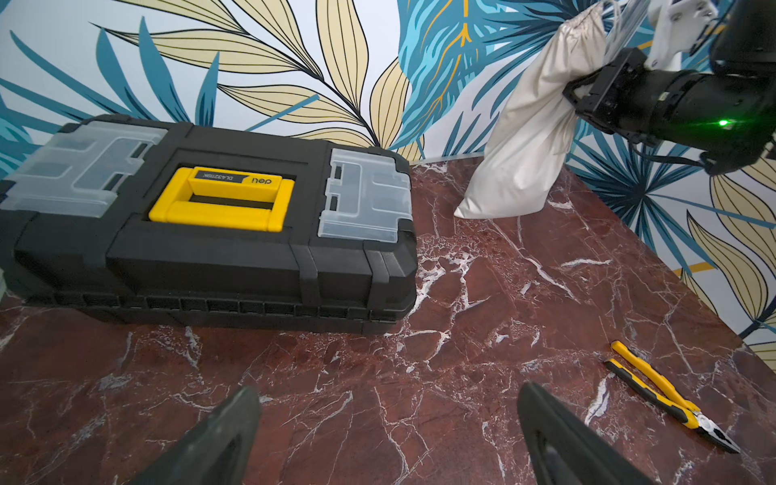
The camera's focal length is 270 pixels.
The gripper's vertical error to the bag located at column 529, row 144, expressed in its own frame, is 24 mm up.
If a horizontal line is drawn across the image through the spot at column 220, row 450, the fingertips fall above it.
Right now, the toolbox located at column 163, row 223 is 268 mm from the gripper tips.
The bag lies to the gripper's right.
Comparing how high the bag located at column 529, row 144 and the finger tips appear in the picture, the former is higher.
